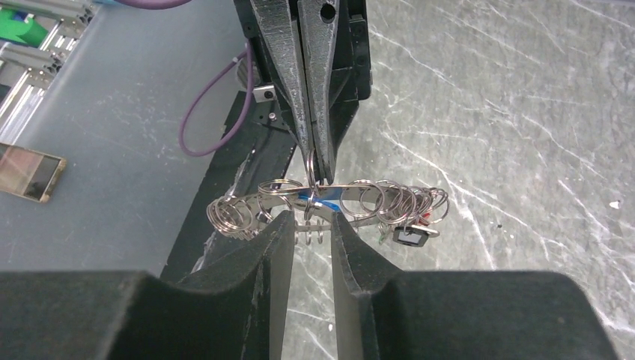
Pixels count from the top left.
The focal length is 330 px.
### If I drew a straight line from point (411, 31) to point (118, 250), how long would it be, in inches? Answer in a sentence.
Point (411, 31) and point (118, 250) sit about 22.8 inches from each other.

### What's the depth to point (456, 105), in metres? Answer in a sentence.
The camera is separated from point (456, 105) by 0.487 metres.

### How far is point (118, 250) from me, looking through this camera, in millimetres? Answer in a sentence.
From where the picture was taken, point (118, 250) is about 488 millimetres away.

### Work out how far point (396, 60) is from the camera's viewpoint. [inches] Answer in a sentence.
The distance from the camera to point (396, 60) is 20.7 inches.

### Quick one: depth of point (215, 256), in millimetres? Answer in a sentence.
In this image, the depth of point (215, 256) is roughly 463 millimetres.

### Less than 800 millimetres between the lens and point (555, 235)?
Yes.

